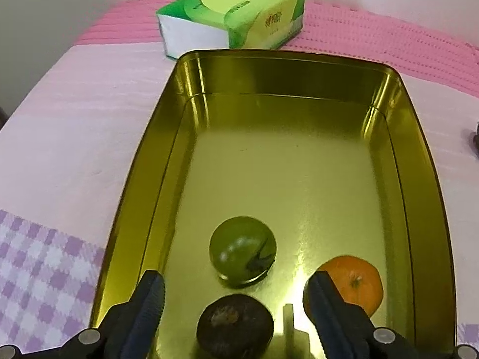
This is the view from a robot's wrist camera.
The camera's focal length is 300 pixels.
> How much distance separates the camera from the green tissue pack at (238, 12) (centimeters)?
23.1
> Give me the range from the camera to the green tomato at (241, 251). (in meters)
0.156
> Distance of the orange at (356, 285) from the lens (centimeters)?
14.1
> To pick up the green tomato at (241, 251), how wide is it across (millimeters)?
37
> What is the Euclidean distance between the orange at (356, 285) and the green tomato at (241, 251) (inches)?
2.4
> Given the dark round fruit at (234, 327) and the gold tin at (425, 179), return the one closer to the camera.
dark round fruit
